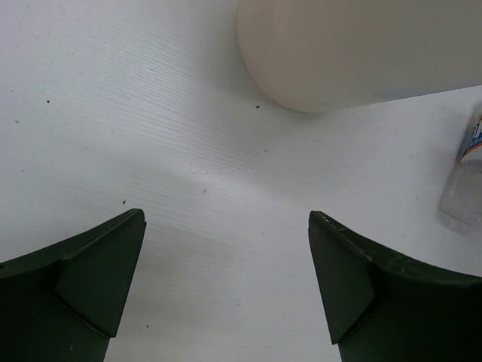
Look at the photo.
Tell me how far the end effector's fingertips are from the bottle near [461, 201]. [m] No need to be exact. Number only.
0.39
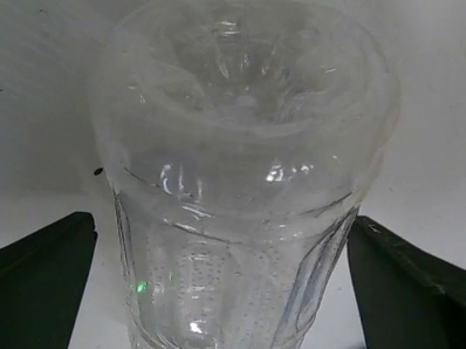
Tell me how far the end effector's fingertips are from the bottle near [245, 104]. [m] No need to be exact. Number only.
0.04
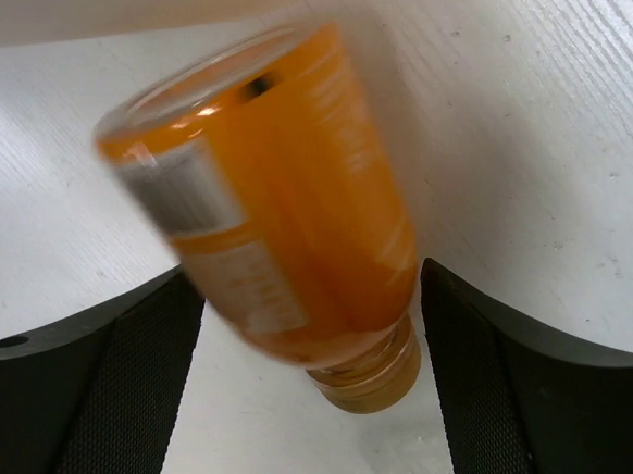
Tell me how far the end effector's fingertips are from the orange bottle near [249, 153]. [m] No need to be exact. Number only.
0.08
